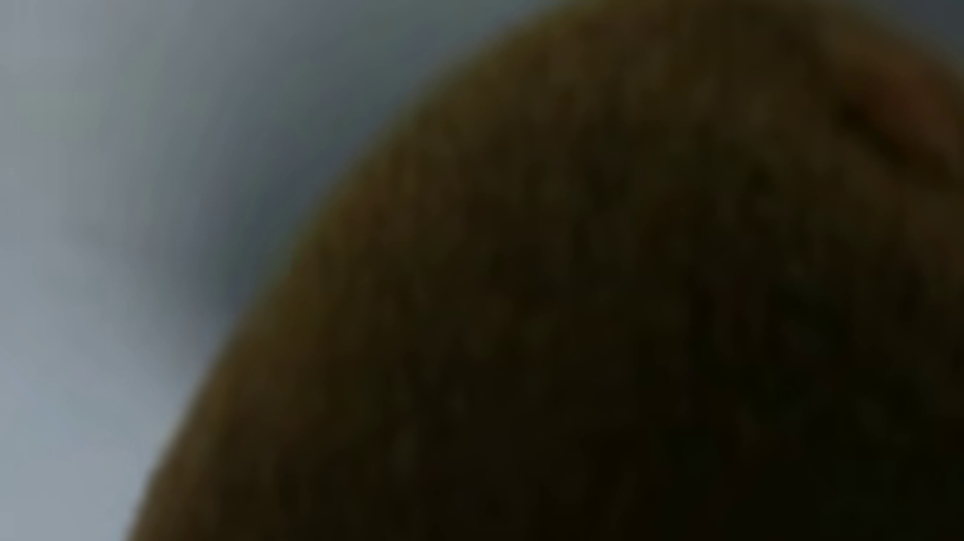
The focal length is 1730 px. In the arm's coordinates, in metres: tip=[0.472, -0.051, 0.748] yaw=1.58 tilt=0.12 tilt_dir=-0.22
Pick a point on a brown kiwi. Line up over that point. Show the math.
Brown kiwi: at (689, 389)
Going straight down, the gripper lands at: (531, 274)
Error right in the picture ≈ 0.007 m
Error up in the picture ≈ 0.022 m, ignoring height (the point only appears below the landing spot because of the viewpoint)
Picture right, in the arm's axes = (cos(yaw), sin(yaw)) = (cos(1.58), sin(1.58)) = (-0.009, 1.000)
Picture up, in the arm's axes = (-sin(yaw), cos(yaw)) = (-1.000, -0.009)
Move = error right * picture right + error up * picture up = 0.007 * (-0.009, 1.000) + 0.022 * (-1.000, -0.009) = (-0.022, 0.007) m
New position = tip + move = (0.472, -0.051) + (-0.022, 0.007) = (0.450, -0.044) m
Distance to move = sqrt((-0.022)^2 + 0.007^2) = 0.023 m
Lined up before moving (within 0.02 m)? 0.023 >= 0.02, so no
